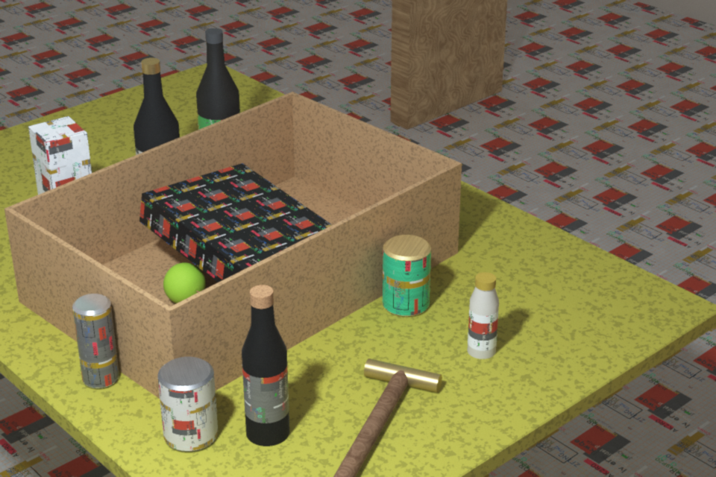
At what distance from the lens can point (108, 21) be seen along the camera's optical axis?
16.304 ft

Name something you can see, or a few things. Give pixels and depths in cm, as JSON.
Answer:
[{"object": "can", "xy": [95, 340], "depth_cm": 184.5}, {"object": "hammer", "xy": [384, 407], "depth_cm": 181.5}]

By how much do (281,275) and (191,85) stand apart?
3.322 ft

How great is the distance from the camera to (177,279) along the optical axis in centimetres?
203.4

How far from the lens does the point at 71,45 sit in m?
4.774

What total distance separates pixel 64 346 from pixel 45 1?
11.298 feet

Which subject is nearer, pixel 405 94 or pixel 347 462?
pixel 347 462

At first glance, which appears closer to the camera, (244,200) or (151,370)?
(151,370)

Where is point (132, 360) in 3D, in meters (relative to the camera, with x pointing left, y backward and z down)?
(0.324, -1.887, 0.175)

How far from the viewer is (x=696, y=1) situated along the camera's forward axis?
16.262ft

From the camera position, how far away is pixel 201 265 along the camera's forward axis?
2.012 metres

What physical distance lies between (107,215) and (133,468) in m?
0.540

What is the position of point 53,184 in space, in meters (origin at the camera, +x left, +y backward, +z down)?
(0.492, -2.125, -0.087)

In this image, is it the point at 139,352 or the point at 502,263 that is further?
the point at 502,263

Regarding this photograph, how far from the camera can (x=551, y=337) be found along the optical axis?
78.76 inches

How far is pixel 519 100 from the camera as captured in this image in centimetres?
436.3

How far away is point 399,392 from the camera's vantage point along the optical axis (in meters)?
1.853

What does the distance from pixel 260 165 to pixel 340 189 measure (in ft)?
0.493
